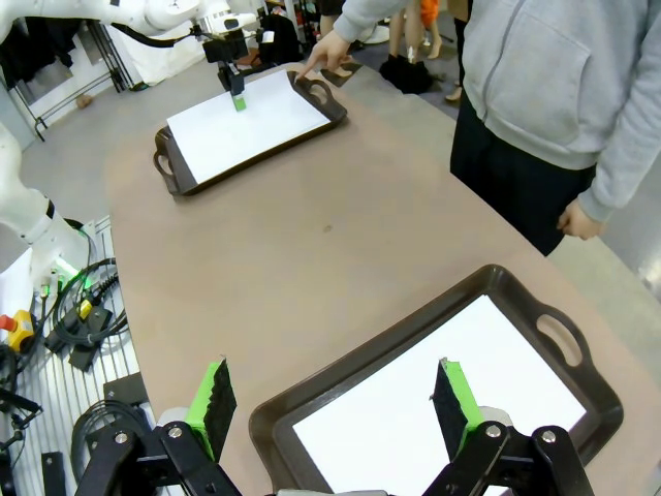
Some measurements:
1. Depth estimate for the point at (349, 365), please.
Approximately 43.7 cm.
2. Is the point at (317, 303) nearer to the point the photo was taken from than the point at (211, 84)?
Yes.
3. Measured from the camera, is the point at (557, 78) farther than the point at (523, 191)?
No.
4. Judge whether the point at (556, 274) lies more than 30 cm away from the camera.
Yes.
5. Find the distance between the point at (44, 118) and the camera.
Approximately 306.7 cm.
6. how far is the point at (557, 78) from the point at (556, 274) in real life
Approximately 29.0 cm.
